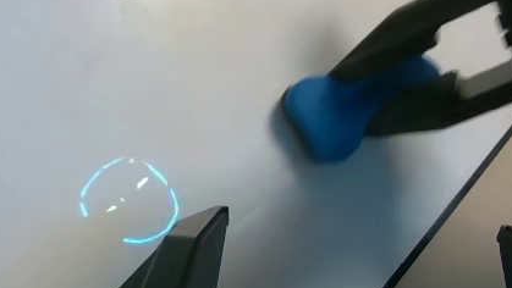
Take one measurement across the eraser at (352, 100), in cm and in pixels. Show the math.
Physical size ≈ 6.6 cm
Opposite edges: (298, 135), (422, 57)
Size in pixels = √((422 - 298)² + (135 - 57)²) = 146 px
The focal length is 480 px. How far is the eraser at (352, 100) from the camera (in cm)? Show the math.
Distance from the camera = focal length × physical size / size in pixels = 480 × 6.6 / 146 = 21.7 cm
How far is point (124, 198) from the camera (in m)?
0.168
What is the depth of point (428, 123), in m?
0.210
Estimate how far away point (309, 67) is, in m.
0.228
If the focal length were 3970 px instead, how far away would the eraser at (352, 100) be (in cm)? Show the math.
Distance from the camera = focal length × physical size / size in pixels = 3970 × 6.6 / 146 = 179.5 cm
